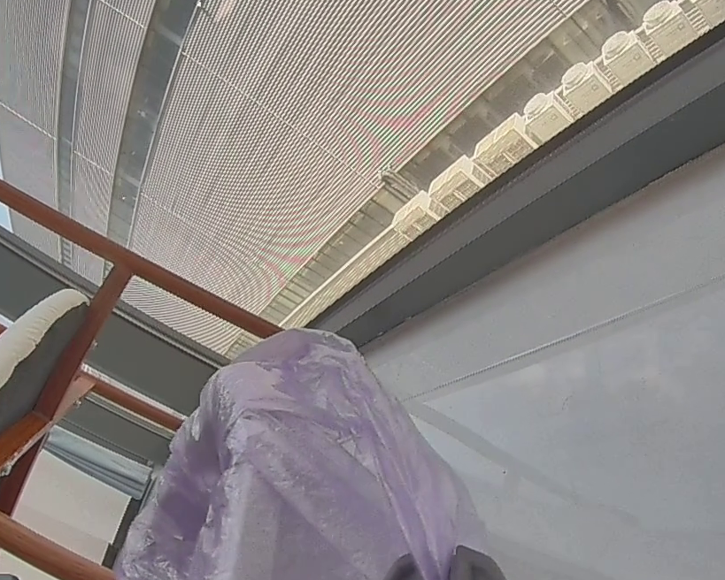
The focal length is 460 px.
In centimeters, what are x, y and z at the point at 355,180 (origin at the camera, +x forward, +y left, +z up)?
(64.3, 1.2, 15.2)

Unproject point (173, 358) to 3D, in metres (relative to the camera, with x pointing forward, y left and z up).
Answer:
(1.211, 0.510, -0.177)

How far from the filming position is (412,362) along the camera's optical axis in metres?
0.598

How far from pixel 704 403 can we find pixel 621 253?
0.170m

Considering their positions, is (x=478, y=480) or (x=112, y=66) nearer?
(x=478, y=480)

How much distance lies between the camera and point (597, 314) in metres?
0.352

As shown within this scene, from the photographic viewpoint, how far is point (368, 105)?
540 millimetres

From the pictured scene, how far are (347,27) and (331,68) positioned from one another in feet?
0.193

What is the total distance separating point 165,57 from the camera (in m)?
0.590

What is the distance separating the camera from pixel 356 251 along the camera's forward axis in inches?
29.74

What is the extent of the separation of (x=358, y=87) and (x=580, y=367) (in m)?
0.400

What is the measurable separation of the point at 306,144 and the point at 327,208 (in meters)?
0.113

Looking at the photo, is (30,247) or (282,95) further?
(30,247)

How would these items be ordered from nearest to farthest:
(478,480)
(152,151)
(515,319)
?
(478,480)
(515,319)
(152,151)

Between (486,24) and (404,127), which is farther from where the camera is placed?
(404,127)

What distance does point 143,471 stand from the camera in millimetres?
2706

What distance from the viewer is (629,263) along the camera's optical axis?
13.65 inches

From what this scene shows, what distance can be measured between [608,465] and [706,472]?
0.234ft

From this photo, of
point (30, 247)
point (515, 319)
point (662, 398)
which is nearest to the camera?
point (662, 398)

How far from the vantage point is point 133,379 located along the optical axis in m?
1.142

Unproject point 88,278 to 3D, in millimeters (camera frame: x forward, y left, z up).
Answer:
(1161, 732, 39)

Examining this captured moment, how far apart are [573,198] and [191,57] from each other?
0.512 meters

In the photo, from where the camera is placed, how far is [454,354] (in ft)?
1.693
